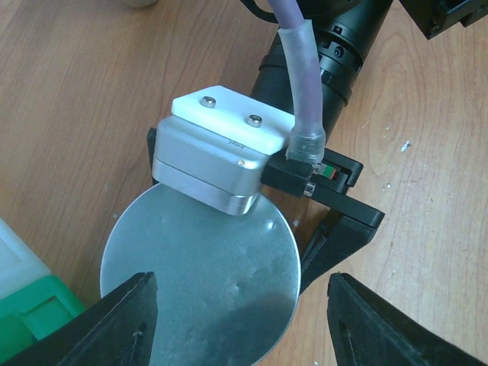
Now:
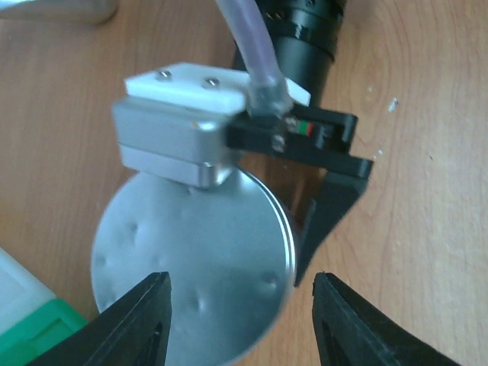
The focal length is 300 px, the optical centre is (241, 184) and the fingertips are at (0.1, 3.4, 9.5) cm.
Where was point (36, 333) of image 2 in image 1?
[29, 308]
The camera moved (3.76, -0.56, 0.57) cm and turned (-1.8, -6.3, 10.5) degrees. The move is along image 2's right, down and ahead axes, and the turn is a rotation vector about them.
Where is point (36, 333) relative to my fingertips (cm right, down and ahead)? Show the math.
In image 1: (29, 308)
Lens distortion: small
With the camera's turn undone = (29, 308) rotated by (1.8, 6.3, -10.5) degrees = (100, 321)
Shift in x = 100 − 36 = 64 px
Pixels from centre = 100 − 241 = -141 px
Depth = (focal length × move right − pixels from centre × move ahead) / shift = (300 × 3.76 − (-141) × 0.57) / 64 = (1128 − (-80.37)) / 64 = 1208.37 / 64 = 18.9 cm
Right of the camera ≈ -13.1 cm
Down from the camera ≈ 9.5 cm
Offset = (right, down, depth) − fingertips = (-13.1, 9.5, 18.9) − (0.1, 3.4, 9.5) = (-13.2, 6.1, 9.4) cm
Between the fingers? no
